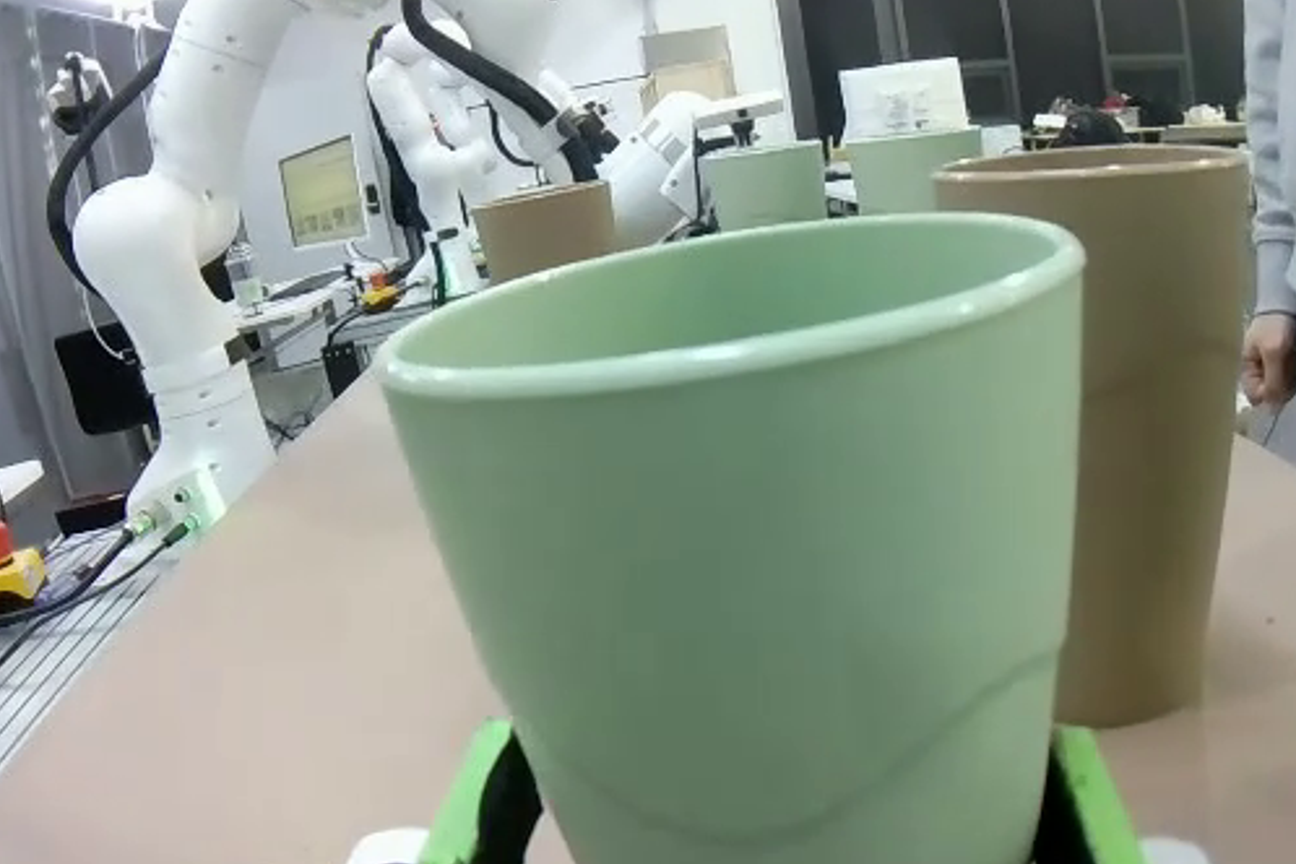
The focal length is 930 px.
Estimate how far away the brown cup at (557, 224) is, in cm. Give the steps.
Real size ≈ 8.0 cm
Endpoints: (483, 245), (611, 210)
Apparent size = √((611 - 483)² + (245 - 210)²) = 133 px
Depth = focal length × real size / apparent size = 930 × 8.0 / 133 = 55.9 cm
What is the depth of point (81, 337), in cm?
255.4
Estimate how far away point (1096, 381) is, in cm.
21.3
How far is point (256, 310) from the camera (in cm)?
243.0
